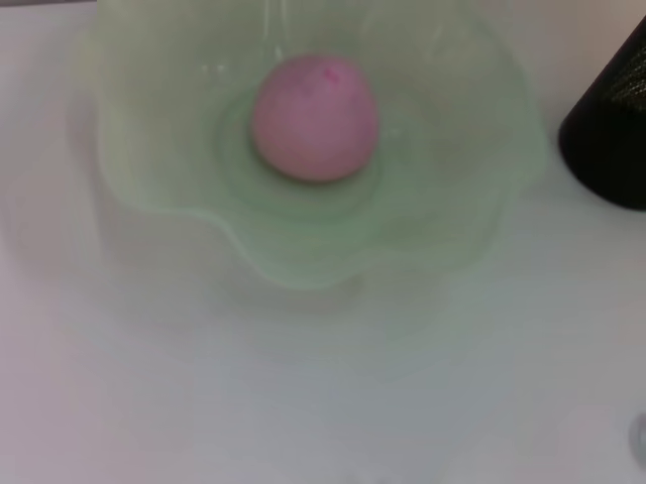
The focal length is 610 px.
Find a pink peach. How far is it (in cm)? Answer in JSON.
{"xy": [316, 118], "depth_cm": 28.9}
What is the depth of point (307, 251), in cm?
30.2
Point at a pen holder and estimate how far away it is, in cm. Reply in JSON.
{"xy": [611, 140], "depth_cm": 33.6}
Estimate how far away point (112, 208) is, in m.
0.297
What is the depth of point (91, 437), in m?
0.243
